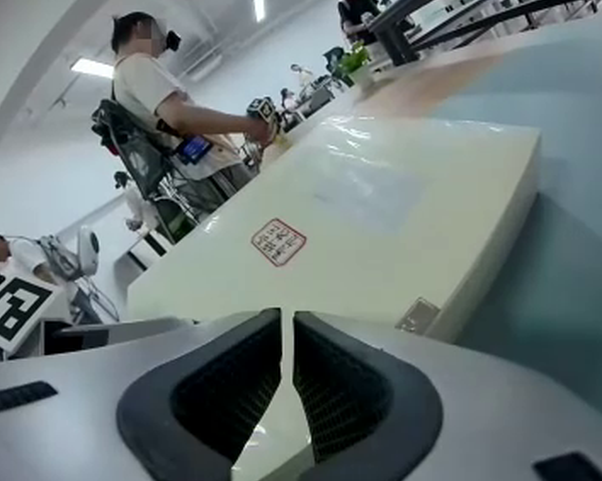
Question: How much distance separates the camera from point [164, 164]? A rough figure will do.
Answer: 0.85 meters

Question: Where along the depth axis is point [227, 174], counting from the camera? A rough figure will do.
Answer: 0.94 meters

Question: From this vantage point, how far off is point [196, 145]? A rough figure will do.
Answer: 0.82 meters

